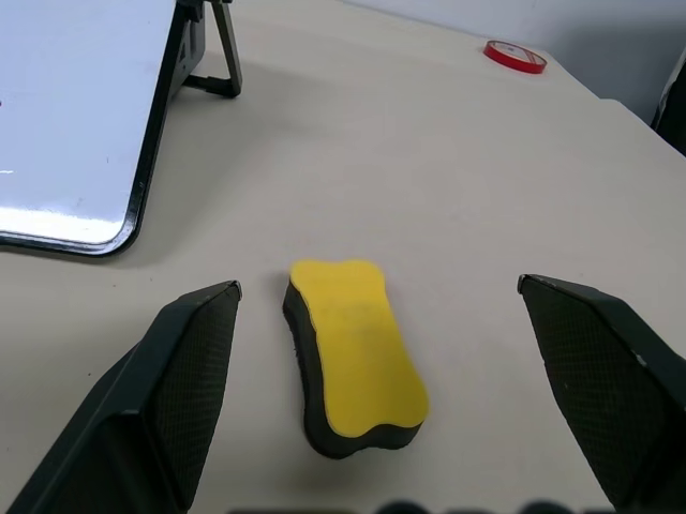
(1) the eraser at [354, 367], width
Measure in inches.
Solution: 1.4
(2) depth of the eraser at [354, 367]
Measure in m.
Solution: 0.127
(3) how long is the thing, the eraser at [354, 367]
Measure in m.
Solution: 0.065
